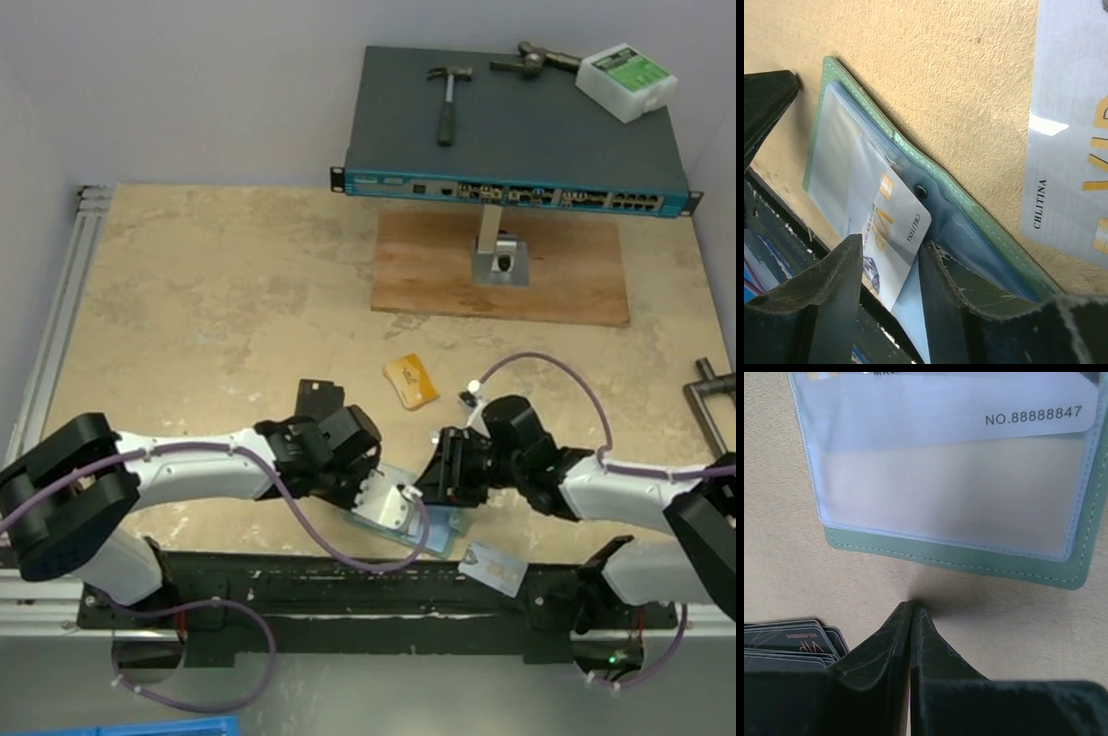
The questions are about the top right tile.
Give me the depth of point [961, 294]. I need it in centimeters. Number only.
7.9
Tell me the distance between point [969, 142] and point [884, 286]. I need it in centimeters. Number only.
9.6
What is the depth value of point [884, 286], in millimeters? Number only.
174
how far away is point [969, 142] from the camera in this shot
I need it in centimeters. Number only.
12.1
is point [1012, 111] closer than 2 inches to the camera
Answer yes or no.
No
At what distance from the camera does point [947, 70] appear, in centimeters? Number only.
11.7
